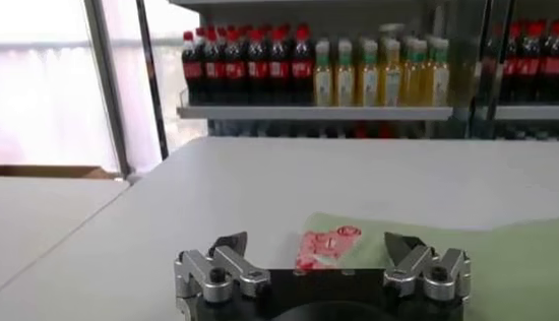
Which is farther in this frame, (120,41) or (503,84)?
(120,41)

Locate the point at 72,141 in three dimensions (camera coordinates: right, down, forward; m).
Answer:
(-1.237, -0.113, 2.063)

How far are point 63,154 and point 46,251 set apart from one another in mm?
2110

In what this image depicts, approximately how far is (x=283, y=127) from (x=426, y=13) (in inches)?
27.95

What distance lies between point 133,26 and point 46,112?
2.555ft

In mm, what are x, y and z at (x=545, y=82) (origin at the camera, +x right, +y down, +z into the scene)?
(814, -237, 973)

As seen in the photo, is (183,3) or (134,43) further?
(134,43)

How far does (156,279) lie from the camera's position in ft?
0.896

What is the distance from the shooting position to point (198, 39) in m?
1.117

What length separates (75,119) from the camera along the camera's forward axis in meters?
2.005

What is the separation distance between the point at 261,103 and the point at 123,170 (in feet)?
4.309

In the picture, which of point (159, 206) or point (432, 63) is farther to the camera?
point (432, 63)

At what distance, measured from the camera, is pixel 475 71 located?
89.5 cm

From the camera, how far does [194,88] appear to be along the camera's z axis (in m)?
1.144

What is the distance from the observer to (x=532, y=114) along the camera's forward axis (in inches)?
38.49

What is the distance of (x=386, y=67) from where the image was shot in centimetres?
102.2

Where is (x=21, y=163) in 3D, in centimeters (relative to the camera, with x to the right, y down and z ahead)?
(-159.5, 1.5, 215.0)

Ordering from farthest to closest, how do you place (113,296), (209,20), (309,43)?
(209,20)
(309,43)
(113,296)

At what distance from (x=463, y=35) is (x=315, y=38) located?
1.830 ft

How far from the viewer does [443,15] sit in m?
1.232

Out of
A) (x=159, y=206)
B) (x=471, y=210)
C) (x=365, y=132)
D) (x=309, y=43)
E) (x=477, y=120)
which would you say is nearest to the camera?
(x=471, y=210)

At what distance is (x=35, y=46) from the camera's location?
1871 mm

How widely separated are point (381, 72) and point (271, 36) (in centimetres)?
36.6
